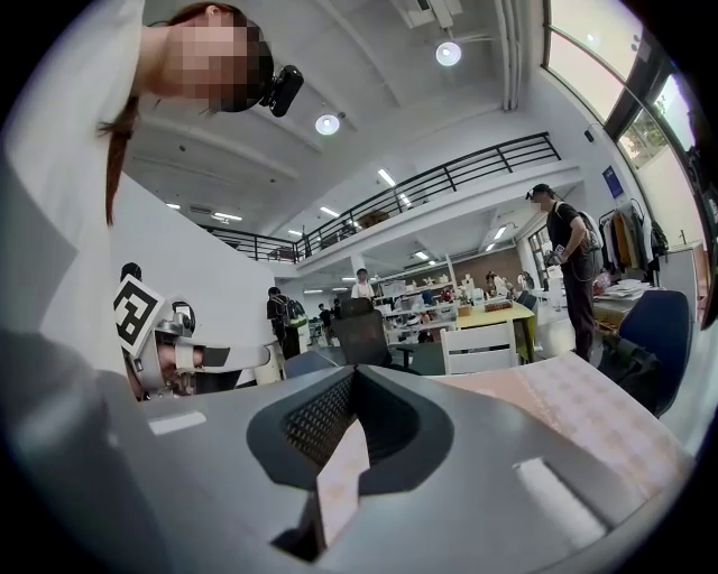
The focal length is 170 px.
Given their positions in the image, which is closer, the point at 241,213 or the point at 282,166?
the point at 282,166

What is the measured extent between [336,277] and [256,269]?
150.36 inches

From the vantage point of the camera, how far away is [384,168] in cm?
497.6

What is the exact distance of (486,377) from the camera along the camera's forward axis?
0.454 metres

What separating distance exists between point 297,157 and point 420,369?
21.325 feet

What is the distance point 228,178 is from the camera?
4.348m

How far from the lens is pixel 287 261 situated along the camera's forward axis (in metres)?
5.522

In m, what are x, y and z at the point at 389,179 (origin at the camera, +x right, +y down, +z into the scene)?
(1.147, -3.771, 5.541)

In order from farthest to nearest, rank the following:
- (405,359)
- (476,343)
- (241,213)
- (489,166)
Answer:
(241,213), (489,166), (405,359), (476,343)

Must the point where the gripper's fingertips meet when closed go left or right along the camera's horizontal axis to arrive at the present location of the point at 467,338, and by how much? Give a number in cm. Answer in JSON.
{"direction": "right", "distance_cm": 54.7}

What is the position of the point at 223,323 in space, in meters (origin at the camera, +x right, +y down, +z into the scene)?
(-2.060, 0.613, 2.162)

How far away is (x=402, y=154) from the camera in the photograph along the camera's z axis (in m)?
4.278

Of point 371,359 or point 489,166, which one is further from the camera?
point 489,166

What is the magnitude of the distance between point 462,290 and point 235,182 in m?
7.150

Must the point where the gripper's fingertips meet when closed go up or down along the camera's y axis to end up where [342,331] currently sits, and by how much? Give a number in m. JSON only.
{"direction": "down", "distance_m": 0.382}

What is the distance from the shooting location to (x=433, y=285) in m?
3.125

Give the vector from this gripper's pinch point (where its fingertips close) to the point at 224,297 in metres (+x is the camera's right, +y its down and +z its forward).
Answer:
(-2.115, 0.173, 2.179)

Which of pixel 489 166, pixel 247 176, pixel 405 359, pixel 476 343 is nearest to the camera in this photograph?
pixel 476 343

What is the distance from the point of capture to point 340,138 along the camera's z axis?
4.159 metres

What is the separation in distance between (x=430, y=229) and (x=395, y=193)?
118.6 cm

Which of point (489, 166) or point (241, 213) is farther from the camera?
point (241, 213)

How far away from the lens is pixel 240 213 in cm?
615.4

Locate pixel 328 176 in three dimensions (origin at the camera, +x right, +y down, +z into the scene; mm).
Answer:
(-999, -3557, 5035)

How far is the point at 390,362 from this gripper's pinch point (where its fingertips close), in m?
1.649

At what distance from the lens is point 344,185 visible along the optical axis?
560.2 cm

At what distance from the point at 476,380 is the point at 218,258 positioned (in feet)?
11.103

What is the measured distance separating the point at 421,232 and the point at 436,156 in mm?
2127
